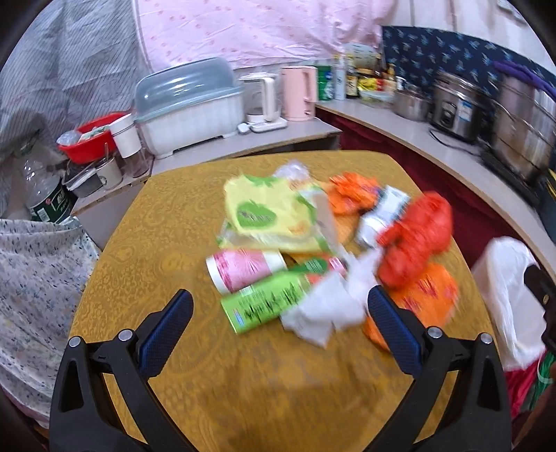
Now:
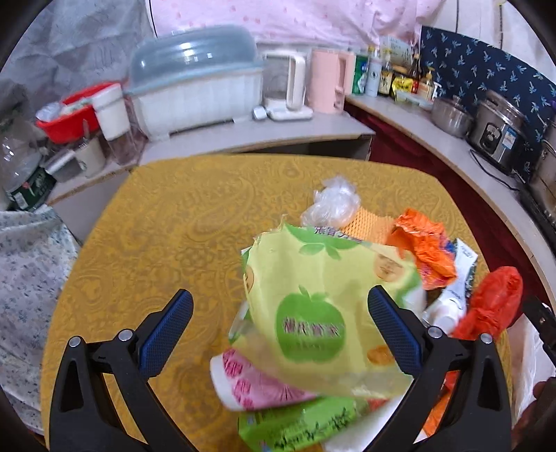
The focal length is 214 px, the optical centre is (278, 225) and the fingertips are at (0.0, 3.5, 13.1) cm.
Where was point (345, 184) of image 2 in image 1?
[296, 163]
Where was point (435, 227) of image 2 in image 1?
[369, 181]
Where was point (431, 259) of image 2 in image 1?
[350, 194]
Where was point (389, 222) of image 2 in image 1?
[330, 185]
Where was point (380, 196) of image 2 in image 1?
[333, 172]
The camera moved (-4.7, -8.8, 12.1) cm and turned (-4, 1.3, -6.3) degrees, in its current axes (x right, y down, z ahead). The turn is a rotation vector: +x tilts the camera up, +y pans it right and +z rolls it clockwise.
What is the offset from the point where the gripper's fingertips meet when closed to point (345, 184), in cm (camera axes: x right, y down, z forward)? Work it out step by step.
Match in image 1: (296, 163)
Lens distortion: small
Corrected for the turn = (296, 163) rotated by (4, -1.3, 6.3) degrees = (299, 149)
Parallax in x = 299 - 345 = -46 px
Pixels from centre = 299 - 278 = 21 px
Depth = (focal length * move right - pixels from centre * move ahead) / parallax = (214 * (-4.7) - 21 * 12.1) / (-46) = (-1005.8 - 254.1) / (-46) = -1259.9 / (-46) = 27.4 cm
Right of the camera: about 9.0 cm
Down from the camera: about -5.5 cm
Offset = (right, down, depth) - fingertips = (9.0, -5.5, 27.4) - (0.0, 3.5, 13.1) = (9.0, -9.0, 14.3) cm
Between the fingers? no
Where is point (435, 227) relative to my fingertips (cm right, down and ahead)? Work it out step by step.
Match in image 1: (369, 181)
Lens distortion: too large to triangulate
Depth: about 22.9 cm
Right of the camera: about 20.9 cm
Down from the camera: about 0.2 cm
Offset = (right, down, depth) - fingertips = (20.9, 0.2, 22.9) - (0.0, 3.5, 13.1) = (20.9, -3.3, 9.8) cm
Between the fingers? no
